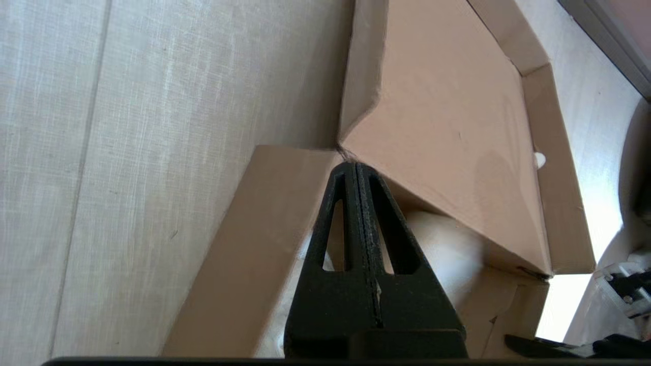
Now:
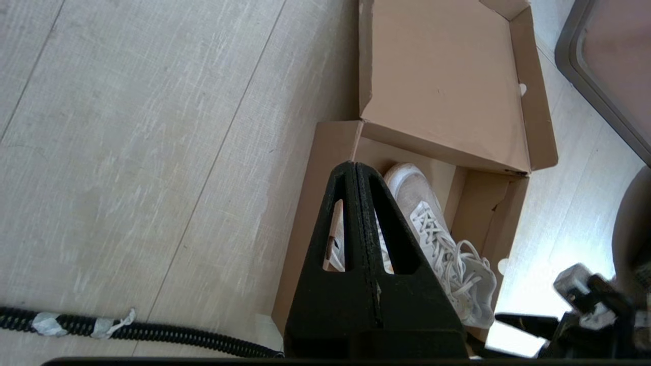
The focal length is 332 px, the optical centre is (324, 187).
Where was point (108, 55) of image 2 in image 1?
out of view
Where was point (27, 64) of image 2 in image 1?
out of view
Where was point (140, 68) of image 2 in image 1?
out of view
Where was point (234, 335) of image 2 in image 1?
out of view
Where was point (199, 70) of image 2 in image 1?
out of view
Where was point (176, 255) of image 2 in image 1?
out of view
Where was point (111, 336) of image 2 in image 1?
out of view
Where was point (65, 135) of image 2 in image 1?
out of view
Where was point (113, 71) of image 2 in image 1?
out of view
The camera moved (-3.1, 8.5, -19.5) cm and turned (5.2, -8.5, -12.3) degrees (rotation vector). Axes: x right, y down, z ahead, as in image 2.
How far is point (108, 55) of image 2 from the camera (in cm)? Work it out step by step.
Same point in image 1: out of view, so can't triangulate
Depth by eye ≈ 36.9 cm
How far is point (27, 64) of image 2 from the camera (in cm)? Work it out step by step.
Same point in image 1: out of view, so can't triangulate
Depth by eye ≈ 34.0 cm
